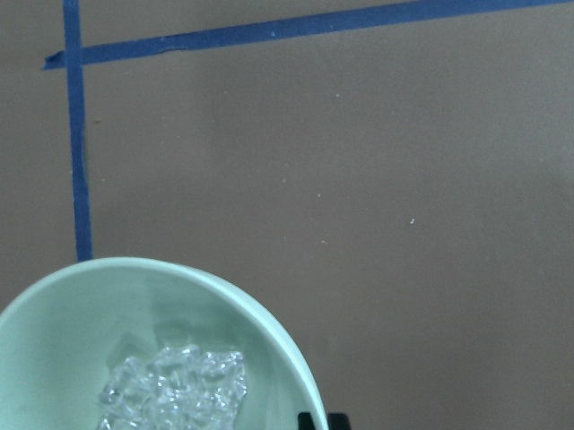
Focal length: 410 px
How far into the scene is point (483, 383), counting from the camera? A rough figure will do.
202 millimetres
I need the actual distance from point (561, 150) to point (183, 85), not the on-screen one. A rough figure will do.
192 millimetres
Find the real distance, not the image one, between point (157, 29) and point (82, 118). A rough figure will do.
65 millimetres
Quick one: depth of point (561, 150)? A rough figure will do.
197 millimetres
Point (205, 393) is how far from point (400, 145)? A rough figure will do.
148 millimetres
Is the separation between point (157, 29) and the camera under 400 millimetres? (yes/no)
yes
Depth of point (183, 85) from the viewer? A rough figure will do.
223 millimetres
how far away is point (82, 118) from the camera in this shot
A rough figure will do.
231 millimetres
